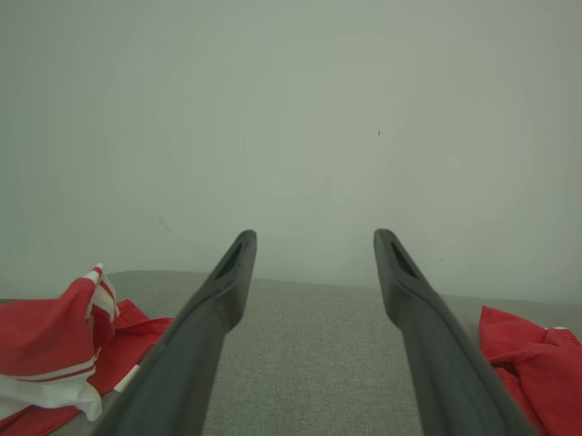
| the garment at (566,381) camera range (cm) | 20.9 |
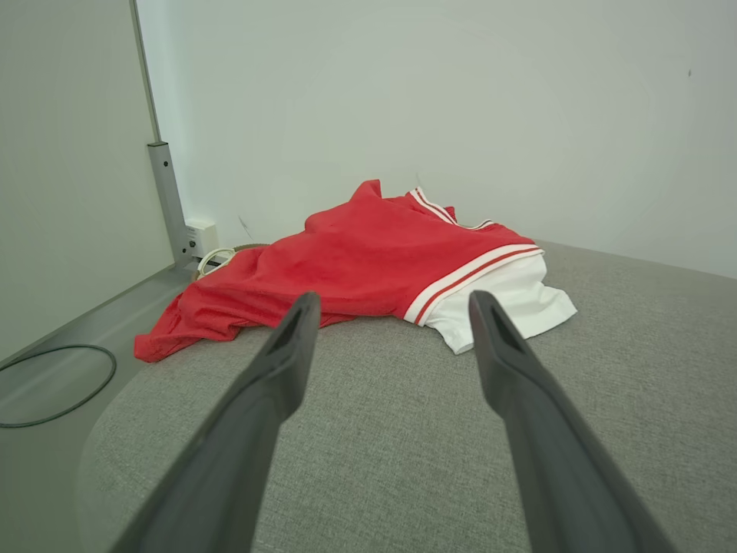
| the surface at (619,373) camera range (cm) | 26.0 |
